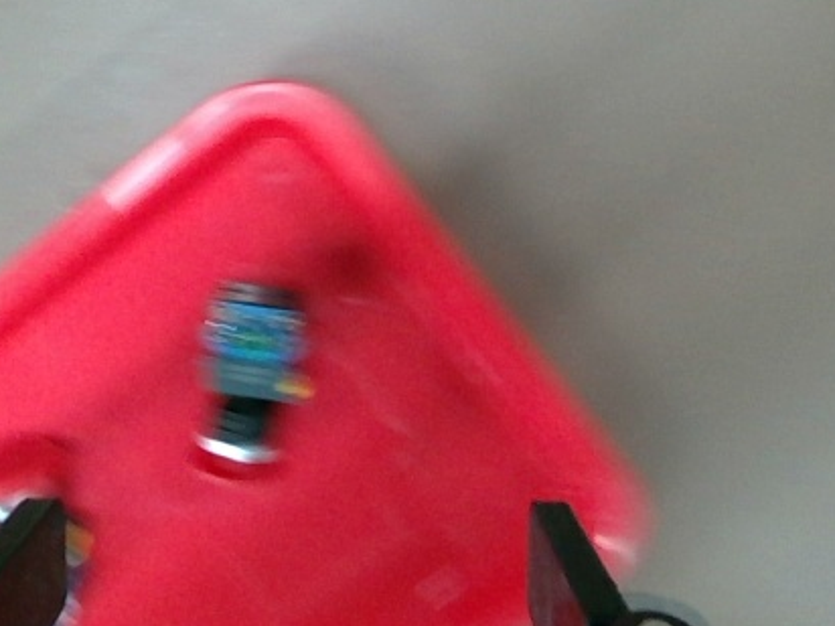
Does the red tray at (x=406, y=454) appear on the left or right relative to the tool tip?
right
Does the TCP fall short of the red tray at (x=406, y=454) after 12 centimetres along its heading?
yes
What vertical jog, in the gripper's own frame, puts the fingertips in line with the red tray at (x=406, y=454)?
down: 5.8 centimetres
